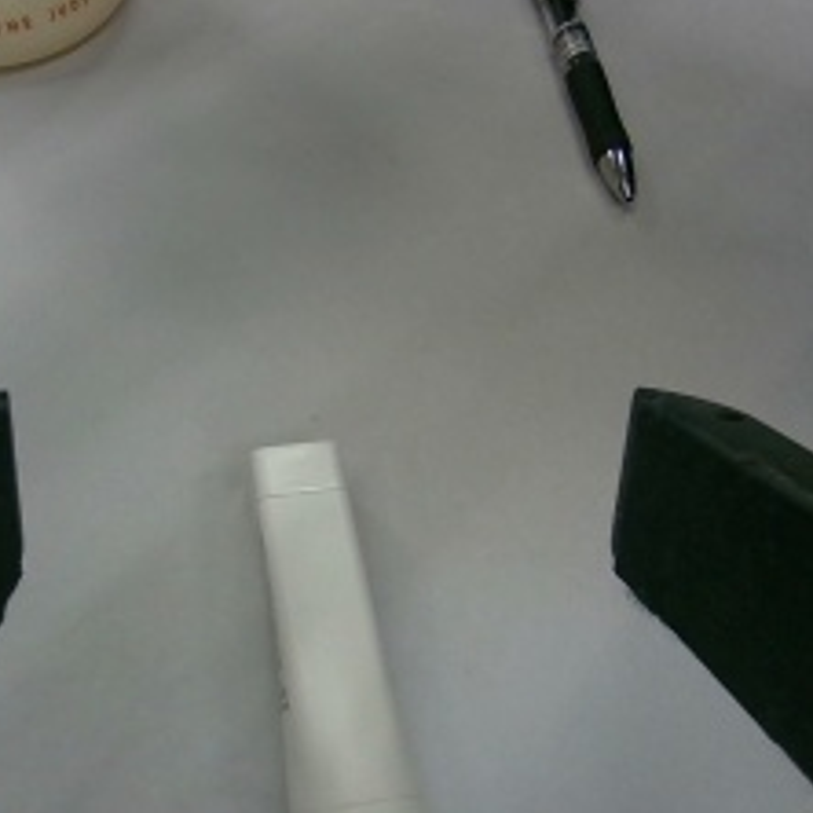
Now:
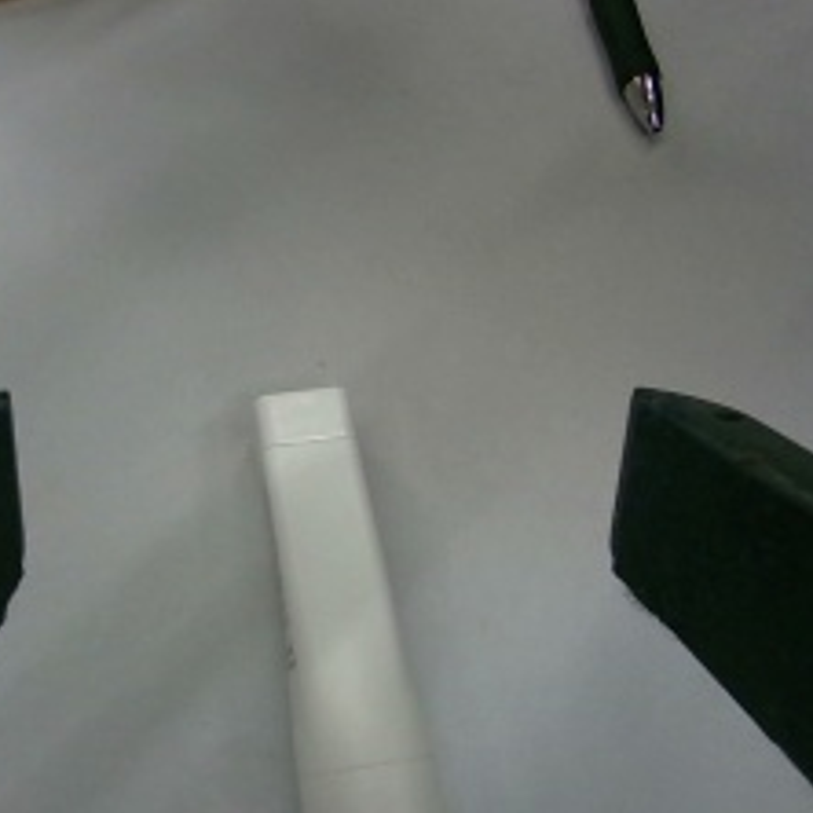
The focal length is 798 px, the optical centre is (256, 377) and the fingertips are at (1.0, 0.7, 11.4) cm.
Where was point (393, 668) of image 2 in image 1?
[383, 707]
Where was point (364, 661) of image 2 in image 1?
[355, 701]
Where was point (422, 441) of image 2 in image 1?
[411, 492]
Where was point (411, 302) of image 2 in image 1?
[399, 360]
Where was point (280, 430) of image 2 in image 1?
[273, 481]
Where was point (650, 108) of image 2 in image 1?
[622, 179]
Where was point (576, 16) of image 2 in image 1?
[553, 92]
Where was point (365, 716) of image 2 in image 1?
[356, 752]
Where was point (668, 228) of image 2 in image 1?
[642, 292]
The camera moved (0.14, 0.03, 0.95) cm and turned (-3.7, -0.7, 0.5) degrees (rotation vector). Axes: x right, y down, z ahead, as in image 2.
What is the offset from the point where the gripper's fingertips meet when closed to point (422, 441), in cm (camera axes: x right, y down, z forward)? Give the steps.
Match in image 1: (411, 492)
Lens distortion: small
With the camera's turn undone = (411, 492) rotated by (3.7, 0.7, -0.5) degrees = (421, 439)
Parallax in y = 439 − 441 = -2 px, too small to triangulate
Depth ≈ 18.0 cm
Right of the camera = (x − centre x) × depth ÷ focal length = (422 − 256) × 18.0 ÷ 798 = 3.7 cm
Down from the camera = (y − centre y) × depth ÷ focal length = (441 − 377) × 18.0 ÷ 798 = 1.4 cm
Offset = (right, down, depth) − fingertips = (3.7, 1.4, 18.0) − (1.0, 0.7, 11.4) = (2.7, 0.7, 6.6) cm
Is that point where the fingertips would close? no
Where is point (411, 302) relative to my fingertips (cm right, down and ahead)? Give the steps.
Match in image 1: (399, 360)
Lens distortion: small
With the camera's turn undone = (399, 360) rotated by (3.7, 0.7, -0.5) degrees = (409, 307)
Parallax in y = 307 − 302 = 5 px, too small to triangulate
Depth ≈ 19.7 cm
Right of the camera = (x − centre x) × depth ÷ focal length = (411 − 256) × 19.7 ÷ 798 = 3.8 cm
Down from the camera = (y − centre y) × depth ÷ focal length = (302 − 377) × 19.7 ÷ 798 = -1.9 cm
Offset = (right, down, depth) − fingertips = (3.8, -1.9, 19.7) − (1.0, 0.7, 11.4) = (2.8, -2.6, 8.3) cm
Is that point where the fingertips would close? no
